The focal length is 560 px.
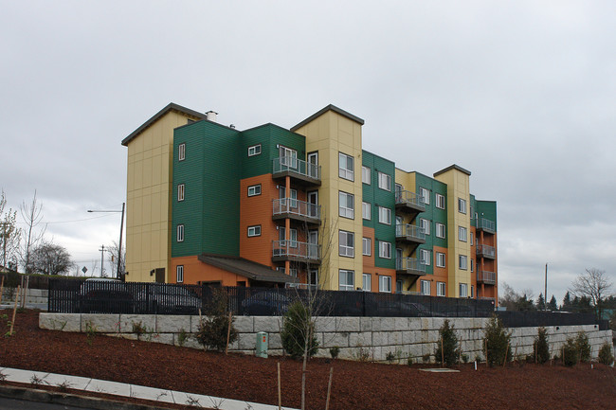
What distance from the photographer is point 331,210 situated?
37312mm

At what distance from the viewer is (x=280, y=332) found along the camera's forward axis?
61.9ft

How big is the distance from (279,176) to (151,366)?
23464 millimetres

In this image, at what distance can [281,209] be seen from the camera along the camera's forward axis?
117 ft

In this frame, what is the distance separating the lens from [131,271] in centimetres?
3897

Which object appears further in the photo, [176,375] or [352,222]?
[352,222]

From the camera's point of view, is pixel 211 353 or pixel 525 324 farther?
pixel 525 324

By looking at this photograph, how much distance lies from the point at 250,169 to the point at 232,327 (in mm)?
20645

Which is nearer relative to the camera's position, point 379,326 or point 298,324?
point 298,324

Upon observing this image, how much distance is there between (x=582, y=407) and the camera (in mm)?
17734

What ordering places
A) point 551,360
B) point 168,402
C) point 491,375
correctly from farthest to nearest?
point 551,360 → point 491,375 → point 168,402

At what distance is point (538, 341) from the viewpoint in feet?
110

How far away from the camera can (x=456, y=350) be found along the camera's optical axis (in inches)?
981

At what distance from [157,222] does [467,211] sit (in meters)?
32.7

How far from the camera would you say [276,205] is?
35906mm

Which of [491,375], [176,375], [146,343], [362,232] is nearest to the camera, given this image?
[176,375]

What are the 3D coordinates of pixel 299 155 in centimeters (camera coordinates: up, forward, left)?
(338, 3856, 55)

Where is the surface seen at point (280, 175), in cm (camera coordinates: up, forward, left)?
(186, 3566, 171)

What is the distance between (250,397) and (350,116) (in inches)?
1166

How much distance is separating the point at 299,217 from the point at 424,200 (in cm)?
1989

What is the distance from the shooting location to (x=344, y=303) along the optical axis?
22.2 m

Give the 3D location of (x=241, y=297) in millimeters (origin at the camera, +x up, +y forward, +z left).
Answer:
(-3233, 19594, 2326)

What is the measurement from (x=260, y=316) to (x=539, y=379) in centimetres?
1242
